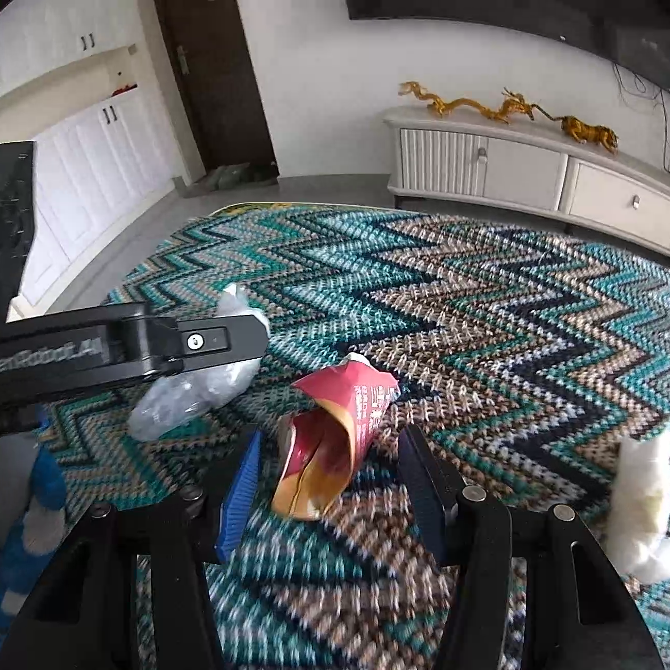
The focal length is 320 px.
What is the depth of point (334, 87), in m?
0.97
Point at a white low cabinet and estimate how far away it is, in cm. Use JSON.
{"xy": [556, 175], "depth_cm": 73.5}
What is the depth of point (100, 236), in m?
1.62
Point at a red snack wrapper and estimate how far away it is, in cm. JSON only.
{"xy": [334, 438], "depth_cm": 12.1}
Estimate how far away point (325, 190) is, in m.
1.29
